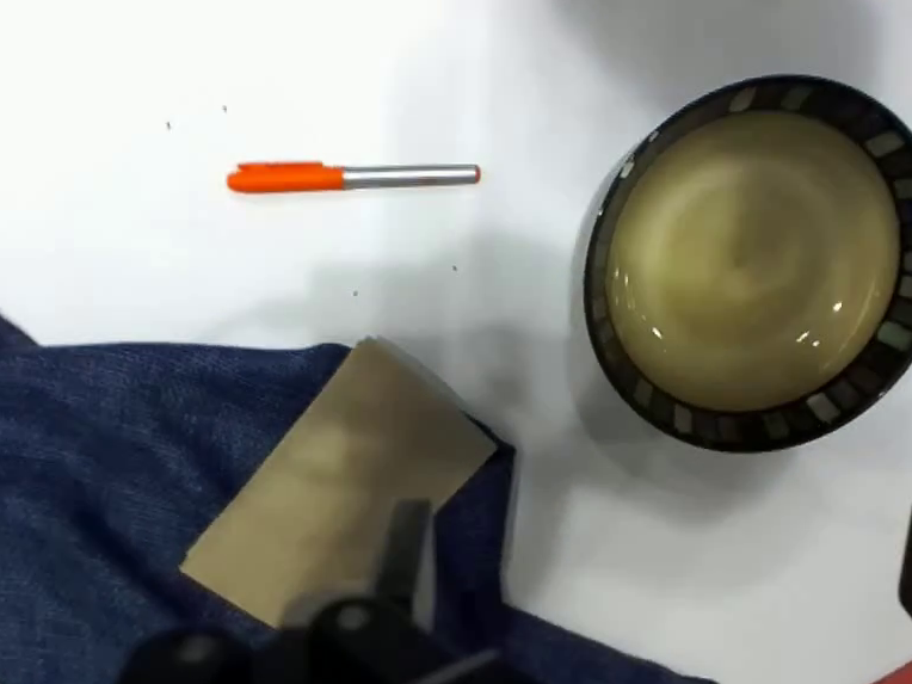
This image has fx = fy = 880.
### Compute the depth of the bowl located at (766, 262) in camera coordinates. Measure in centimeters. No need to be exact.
51 centimeters

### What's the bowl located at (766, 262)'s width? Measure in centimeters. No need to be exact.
20 centimeters

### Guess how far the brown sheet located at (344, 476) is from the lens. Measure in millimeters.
513 millimeters

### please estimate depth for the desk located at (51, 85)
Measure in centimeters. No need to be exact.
46 centimeters

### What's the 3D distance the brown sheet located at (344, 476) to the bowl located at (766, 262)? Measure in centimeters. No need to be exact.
28 centimeters

